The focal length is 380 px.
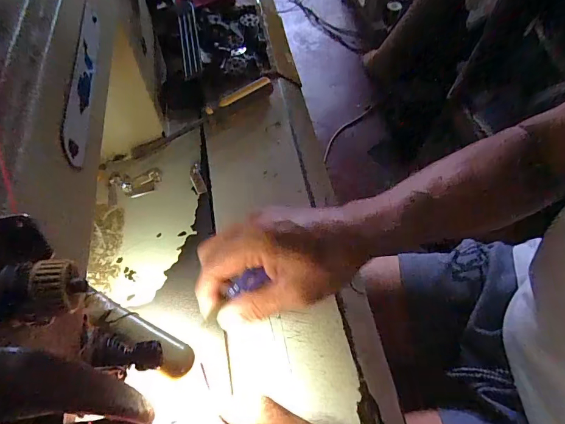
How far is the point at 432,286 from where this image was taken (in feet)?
1.58

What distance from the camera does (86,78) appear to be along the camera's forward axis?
0.576 feet

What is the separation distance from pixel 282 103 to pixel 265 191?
0.12 meters

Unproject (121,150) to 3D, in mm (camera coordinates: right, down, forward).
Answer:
(-164, -63, 369)

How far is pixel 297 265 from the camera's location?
0.813 ft

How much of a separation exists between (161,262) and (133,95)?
0.15 m

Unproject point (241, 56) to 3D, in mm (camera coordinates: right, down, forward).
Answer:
(-51, -188, 453)

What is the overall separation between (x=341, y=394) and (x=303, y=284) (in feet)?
0.30

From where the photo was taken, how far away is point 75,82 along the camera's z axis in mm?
166

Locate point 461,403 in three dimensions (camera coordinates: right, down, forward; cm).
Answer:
(19.3, 20.9, 42.9)

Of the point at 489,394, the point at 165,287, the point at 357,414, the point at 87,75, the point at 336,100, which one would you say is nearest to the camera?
the point at 87,75

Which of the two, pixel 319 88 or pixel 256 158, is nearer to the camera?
pixel 256 158

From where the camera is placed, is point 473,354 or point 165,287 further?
point 473,354

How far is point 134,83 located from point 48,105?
0.646 feet

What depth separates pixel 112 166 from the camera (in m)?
0.36

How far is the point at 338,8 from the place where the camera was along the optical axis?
2.00 metres

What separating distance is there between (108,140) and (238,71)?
0.564 ft

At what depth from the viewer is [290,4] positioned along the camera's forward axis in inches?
73.48

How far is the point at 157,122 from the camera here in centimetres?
36.3

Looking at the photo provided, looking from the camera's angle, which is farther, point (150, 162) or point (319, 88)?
point (319, 88)

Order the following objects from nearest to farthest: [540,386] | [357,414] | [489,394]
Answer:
1. [357,414]
2. [540,386]
3. [489,394]

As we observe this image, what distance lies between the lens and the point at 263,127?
407mm

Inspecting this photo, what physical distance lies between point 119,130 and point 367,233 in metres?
0.25
